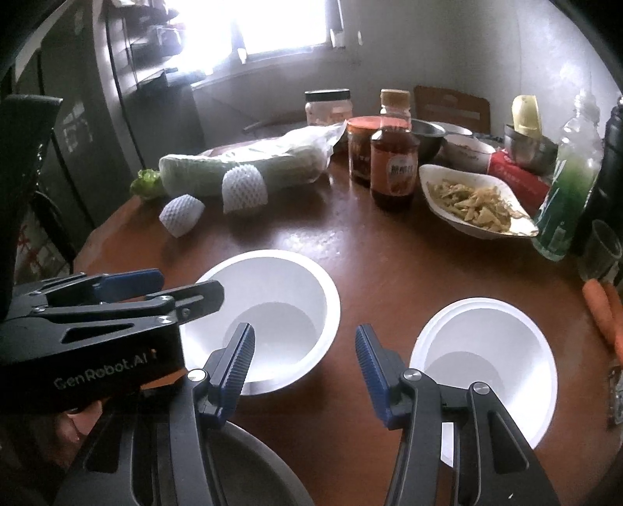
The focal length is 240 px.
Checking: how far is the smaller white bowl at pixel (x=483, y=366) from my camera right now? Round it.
approx. 13 cm
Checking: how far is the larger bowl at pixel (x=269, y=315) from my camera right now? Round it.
approx. 20 cm
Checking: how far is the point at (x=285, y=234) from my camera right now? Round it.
approx. 28 cm
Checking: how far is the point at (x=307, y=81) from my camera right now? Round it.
approx. 97 cm
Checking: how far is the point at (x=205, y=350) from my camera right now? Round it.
approx. 15 cm
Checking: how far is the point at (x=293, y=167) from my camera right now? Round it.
approx. 30 cm
